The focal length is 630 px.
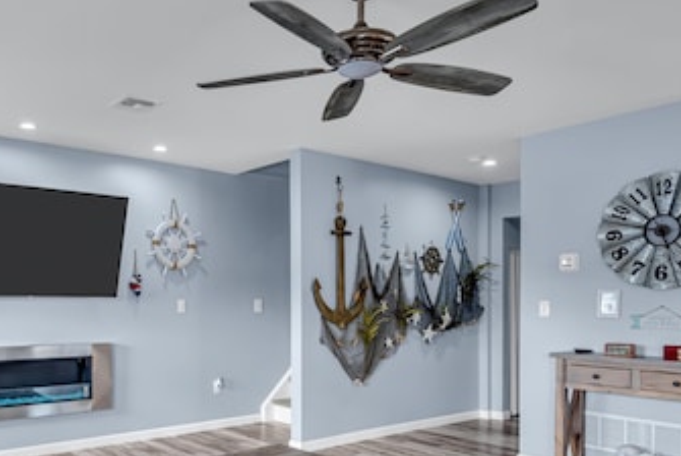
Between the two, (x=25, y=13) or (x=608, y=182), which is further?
(x=608, y=182)

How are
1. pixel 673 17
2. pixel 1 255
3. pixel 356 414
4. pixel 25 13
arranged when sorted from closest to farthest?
pixel 25 13 < pixel 673 17 < pixel 1 255 < pixel 356 414

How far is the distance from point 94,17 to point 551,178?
3.39 m

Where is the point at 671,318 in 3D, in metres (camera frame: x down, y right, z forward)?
(0.59, 1.99, 4.32)

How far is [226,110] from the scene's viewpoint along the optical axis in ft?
13.2

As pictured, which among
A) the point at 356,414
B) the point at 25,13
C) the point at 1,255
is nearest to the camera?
the point at 25,13

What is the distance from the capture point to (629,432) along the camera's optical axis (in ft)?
14.6

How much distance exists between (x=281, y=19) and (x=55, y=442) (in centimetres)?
383

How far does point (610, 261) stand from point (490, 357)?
236cm

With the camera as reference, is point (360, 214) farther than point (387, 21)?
Yes

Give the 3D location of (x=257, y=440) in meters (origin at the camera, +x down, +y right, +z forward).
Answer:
(1.81, -0.71, 5.17)

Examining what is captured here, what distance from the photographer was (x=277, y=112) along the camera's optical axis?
13.6 feet

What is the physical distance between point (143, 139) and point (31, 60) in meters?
1.56

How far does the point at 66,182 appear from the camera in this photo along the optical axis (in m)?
4.68

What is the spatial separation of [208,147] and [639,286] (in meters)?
3.10

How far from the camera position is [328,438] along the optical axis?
5.09 m

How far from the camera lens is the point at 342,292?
5278 mm

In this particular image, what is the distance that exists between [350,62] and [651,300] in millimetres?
2891

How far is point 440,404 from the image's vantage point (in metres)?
6.16

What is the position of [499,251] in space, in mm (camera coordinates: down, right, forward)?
(268, 1532, 6775)

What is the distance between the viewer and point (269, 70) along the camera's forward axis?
3.35 metres

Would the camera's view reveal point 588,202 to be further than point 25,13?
Yes

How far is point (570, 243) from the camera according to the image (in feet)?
15.6
